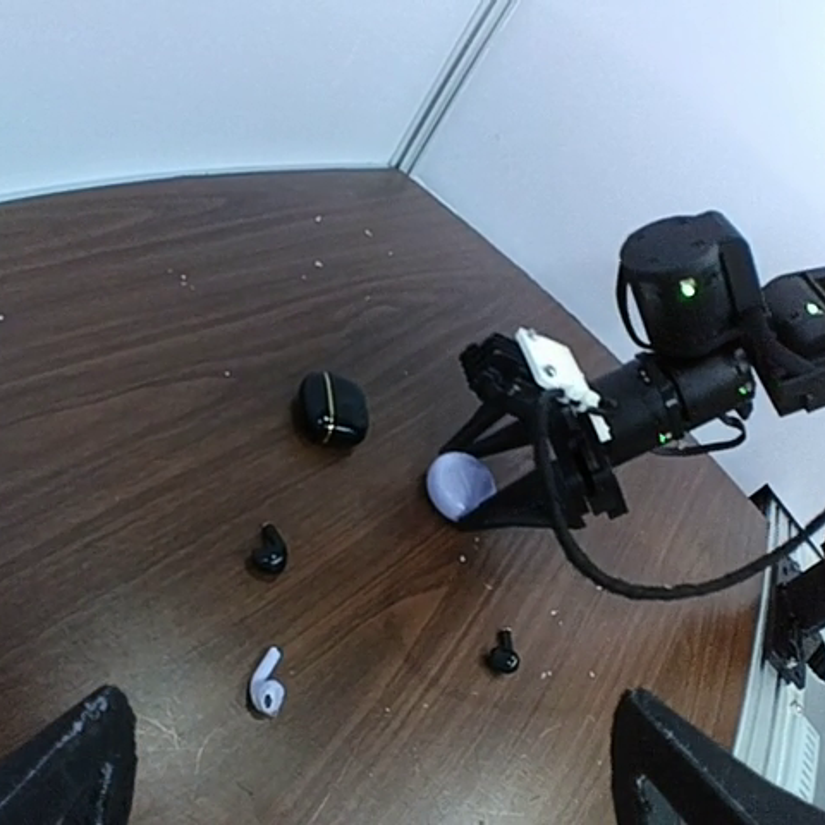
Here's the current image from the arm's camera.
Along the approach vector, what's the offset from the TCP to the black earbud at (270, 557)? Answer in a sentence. The axial distance from the jaws to the black earbud at (270, 557) is 17.0 cm.
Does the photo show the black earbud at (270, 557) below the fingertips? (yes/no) No.
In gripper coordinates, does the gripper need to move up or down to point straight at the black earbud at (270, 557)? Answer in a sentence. For pointing at the black earbud at (270, 557), the required vertical shift in gripper coordinates is down.
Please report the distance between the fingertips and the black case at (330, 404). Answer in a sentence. Right now, the black case at (330, 404) is 27.5 cm from the gripper tips.
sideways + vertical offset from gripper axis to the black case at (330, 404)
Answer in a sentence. The sideways and vertical offset from the gripper's axis to the black case at (330, 404) is 2.6 cm to the left and 4.7 cm down.
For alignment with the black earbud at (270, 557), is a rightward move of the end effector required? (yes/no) no
